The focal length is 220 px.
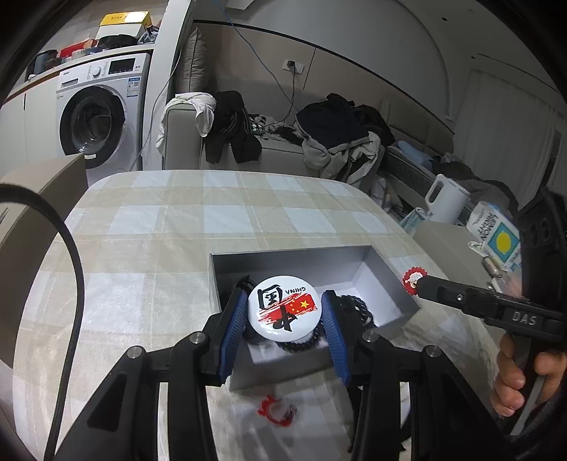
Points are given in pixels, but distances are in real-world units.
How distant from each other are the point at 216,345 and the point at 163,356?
23 millimetres

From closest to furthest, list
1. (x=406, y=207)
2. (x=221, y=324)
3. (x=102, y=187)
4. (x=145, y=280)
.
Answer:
(x=221, y=324) < (x=145, y=280) < (x=102, y=187) < (x=406, y=207)

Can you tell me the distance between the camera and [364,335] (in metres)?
0.078

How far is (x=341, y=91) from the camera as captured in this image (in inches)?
63.24

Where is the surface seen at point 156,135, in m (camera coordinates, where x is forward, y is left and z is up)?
(0.962, 0.708, 0.593)

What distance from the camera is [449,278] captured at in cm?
35.7

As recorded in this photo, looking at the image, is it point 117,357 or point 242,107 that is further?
point 242,107

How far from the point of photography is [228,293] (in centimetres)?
19.3

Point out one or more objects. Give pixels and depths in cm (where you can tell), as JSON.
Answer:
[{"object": "round badge", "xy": [282, 307], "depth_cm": 11.7}, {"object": "black hair ties", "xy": [351, 304]}, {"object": "checked tablecloth", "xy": [177, 227], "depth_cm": 28.2}]

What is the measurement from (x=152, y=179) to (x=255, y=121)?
103.2 centimetres

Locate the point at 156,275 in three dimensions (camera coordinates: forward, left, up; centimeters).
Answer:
(21.2, 14.2, -3.8)

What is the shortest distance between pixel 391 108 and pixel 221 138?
72.77 inches

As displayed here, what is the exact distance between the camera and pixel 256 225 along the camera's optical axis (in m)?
0.332

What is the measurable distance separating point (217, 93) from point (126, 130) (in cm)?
58.2

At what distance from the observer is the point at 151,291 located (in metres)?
0.194

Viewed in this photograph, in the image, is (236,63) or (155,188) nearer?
(155,188)

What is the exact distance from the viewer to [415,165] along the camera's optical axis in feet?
5.431

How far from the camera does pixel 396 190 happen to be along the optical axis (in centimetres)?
183.9
